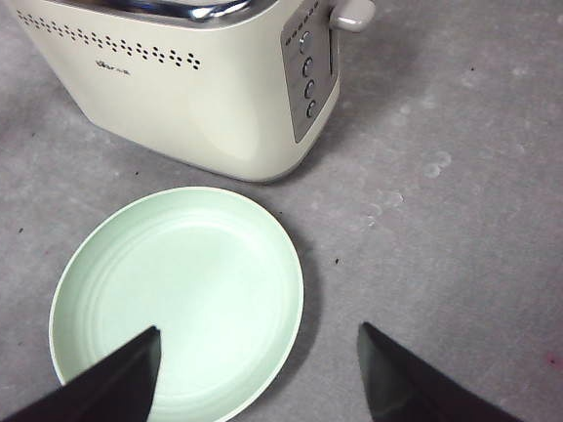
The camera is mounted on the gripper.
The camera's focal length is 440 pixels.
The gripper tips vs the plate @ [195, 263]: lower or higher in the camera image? lower
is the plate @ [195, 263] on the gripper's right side nope
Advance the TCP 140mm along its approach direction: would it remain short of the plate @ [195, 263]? yep
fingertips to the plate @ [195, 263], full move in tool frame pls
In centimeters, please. 5.4cm to the left, 8.8cm down, 23.6cm forward
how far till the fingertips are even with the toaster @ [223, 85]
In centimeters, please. 20.5cm
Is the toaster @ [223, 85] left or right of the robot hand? left
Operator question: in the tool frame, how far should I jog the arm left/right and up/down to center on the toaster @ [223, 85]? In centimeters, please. 2.4cm to the left, 5.8cm up
